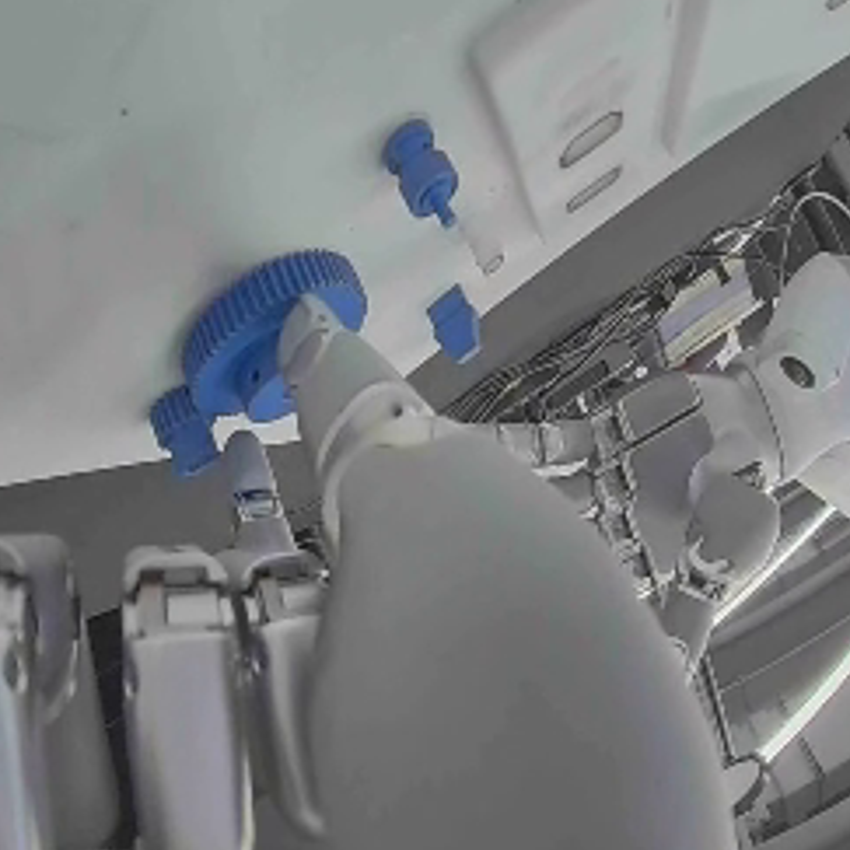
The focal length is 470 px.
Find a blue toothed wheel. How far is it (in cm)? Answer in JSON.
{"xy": [229, 365], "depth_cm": 12.6}
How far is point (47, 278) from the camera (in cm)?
7.6
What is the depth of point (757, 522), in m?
0.185
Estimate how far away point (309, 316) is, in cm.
11.3
